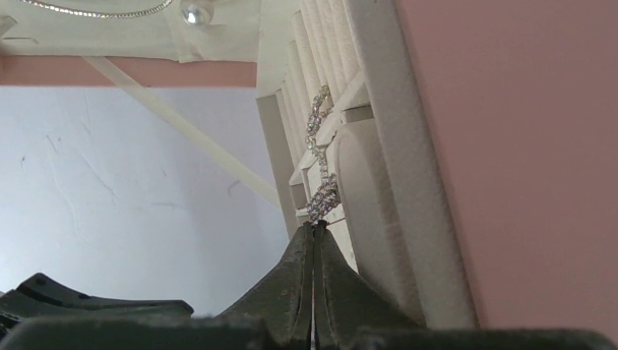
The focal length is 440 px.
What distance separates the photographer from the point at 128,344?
0.03m

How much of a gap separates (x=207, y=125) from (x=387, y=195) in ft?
1.63

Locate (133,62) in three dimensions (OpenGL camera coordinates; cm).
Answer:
(-11.5, 7.4, -29.1)

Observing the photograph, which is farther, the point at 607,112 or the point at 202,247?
the point at 202,247

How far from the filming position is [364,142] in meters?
0.09

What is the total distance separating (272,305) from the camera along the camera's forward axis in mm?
81

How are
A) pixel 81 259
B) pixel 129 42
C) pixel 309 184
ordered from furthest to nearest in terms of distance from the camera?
pixel 81 259 > pixel 129 42 > pixel 309 184

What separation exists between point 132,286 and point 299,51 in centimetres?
58.4

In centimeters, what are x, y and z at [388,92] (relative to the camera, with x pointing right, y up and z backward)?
(1.4, 1.4, -7.5)

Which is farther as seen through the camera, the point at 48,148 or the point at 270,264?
the point at 270,264

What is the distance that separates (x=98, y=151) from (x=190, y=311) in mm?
306

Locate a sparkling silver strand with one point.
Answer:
[322, 160]

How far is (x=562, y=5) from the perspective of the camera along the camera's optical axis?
0.255 feet

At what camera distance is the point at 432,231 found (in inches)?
2.84

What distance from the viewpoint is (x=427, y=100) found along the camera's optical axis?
0.07 meters

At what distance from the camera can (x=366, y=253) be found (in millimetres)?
100

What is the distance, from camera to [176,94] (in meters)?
0.52
